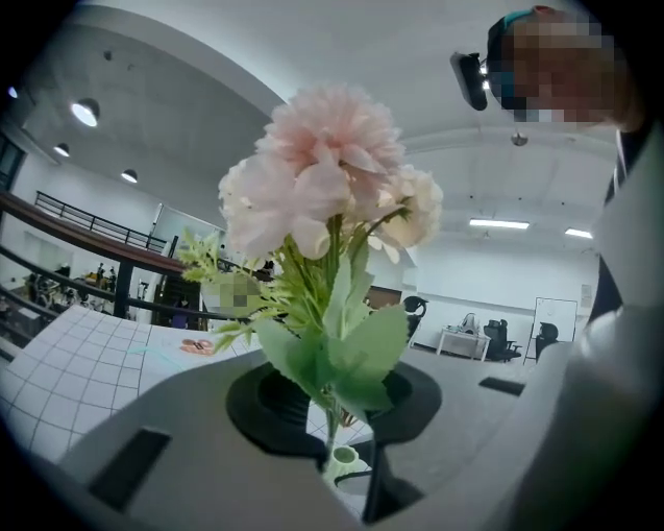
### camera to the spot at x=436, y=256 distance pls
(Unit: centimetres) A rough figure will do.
~380 cm

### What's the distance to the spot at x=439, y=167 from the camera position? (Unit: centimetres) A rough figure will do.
~221 cm

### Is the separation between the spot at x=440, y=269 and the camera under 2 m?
no

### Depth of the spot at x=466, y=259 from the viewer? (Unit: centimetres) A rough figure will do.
~329 cm

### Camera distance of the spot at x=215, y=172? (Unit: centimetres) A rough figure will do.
~320 cm

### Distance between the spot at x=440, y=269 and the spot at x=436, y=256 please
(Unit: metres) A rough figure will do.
~0.40 m

